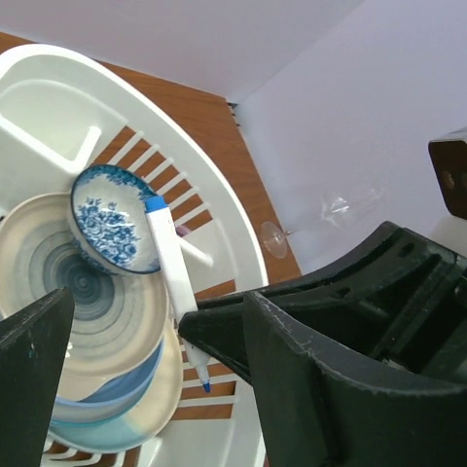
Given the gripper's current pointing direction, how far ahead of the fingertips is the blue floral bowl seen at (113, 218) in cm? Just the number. 20.8
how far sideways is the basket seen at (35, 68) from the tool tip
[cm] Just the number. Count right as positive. -11.3
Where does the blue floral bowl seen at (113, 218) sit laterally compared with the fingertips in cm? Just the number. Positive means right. -6.0
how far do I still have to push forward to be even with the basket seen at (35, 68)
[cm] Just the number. 24.6
